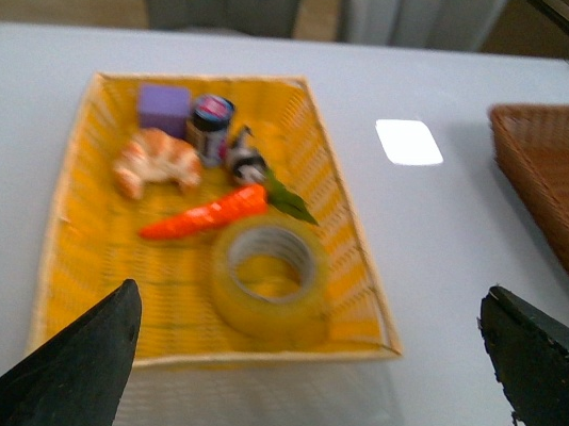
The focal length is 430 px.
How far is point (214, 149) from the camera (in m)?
0.493
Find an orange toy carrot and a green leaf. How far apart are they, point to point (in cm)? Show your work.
Orange toy carrot: at (248, 200), depth ≈ 45.3 cm
Green leaf: at (288, 202), depth ≈ 46.7 cm
Difference across the image ≈ 4.3 cm
Depth difference = 46.7 − 45.3 = 1.4 cm
Distance = √(difference across the image² + depth difference²) = √(4.3² + 1.4²) = 4.5 cm
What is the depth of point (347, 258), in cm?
41.9
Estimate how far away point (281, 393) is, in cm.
36.6
